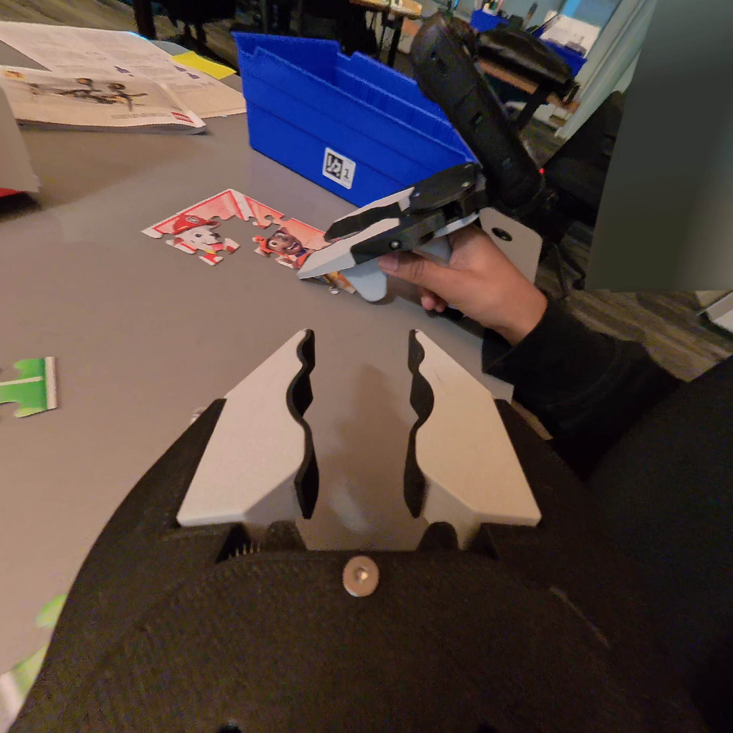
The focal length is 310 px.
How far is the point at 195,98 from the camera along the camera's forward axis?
17.43 inches

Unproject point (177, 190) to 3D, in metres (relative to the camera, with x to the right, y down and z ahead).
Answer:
(-0.188, -0.175, 0.306)

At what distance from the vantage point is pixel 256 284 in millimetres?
261

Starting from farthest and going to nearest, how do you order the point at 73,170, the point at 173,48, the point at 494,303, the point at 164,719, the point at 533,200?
the point at 173,48
the point at 73,170
the point at 494,303
the point at 533,200
the point at 164,719

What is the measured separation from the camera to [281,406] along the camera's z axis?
91mm

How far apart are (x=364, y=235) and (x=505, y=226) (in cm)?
35.9

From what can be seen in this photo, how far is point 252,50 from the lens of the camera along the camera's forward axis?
33.9 centimetres

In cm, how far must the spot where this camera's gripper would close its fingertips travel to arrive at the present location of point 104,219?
26.4

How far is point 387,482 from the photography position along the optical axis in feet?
0.629

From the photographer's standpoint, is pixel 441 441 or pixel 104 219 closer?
pixel 441 441

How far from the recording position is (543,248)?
1.911m

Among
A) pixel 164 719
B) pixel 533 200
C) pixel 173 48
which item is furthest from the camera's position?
pixel 173 48

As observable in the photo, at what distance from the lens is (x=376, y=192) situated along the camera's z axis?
0.363 metres

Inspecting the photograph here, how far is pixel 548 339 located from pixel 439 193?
13.7cm

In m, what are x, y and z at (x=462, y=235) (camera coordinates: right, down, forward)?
(0.074, -0.101, 0.237)

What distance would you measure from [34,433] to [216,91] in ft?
1.871

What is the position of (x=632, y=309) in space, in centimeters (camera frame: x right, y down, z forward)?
(179.9, -38.6, 207.7)

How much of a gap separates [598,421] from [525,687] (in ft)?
0.906

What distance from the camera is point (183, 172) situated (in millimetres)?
327

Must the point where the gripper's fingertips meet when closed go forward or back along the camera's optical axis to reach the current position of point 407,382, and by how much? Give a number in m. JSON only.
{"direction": "forward", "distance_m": 0.091}

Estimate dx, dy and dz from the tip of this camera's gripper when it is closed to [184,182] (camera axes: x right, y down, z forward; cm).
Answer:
(-18.7, -17.5, 16.5)

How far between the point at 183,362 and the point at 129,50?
2.023 ft

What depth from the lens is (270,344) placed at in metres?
0.228

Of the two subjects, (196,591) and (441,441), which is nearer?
(196,591)

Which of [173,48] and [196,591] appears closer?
[196,591]

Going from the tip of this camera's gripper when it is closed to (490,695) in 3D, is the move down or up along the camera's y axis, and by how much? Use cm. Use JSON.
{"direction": "down", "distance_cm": 5.6}

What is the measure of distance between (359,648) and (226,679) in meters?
0.017
